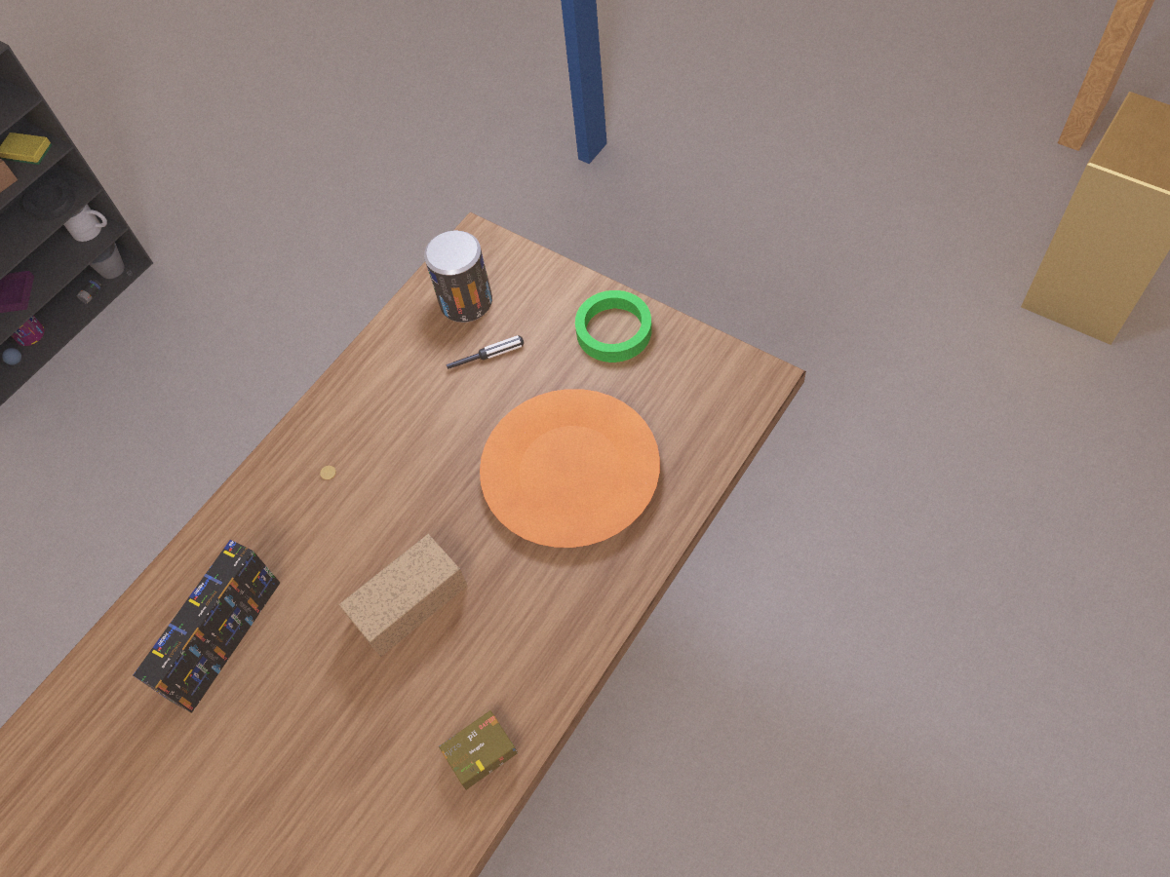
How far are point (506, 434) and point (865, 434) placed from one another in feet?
4.22

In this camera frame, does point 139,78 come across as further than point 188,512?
Yes

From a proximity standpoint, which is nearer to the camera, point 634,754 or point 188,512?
point 634,754

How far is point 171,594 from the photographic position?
125.6 centimetres

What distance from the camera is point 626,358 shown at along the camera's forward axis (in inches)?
54.10

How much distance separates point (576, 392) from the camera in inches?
52.73

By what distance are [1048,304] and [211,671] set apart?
2059 millimetres

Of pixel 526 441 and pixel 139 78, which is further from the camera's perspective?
pixel 139 78

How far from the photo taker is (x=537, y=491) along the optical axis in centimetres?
128.5

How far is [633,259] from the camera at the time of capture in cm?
268.1

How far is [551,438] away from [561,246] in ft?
4.88

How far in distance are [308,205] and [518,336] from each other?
169.3cm

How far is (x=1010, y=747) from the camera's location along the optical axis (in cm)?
200.6

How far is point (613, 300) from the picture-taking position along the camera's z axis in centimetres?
140.7

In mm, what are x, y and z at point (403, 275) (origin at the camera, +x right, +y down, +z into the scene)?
(-472, -424, 2712)

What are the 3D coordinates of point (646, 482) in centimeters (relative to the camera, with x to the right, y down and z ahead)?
(7.5, 5.4, 126.8)

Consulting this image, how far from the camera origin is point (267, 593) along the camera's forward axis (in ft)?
4.05
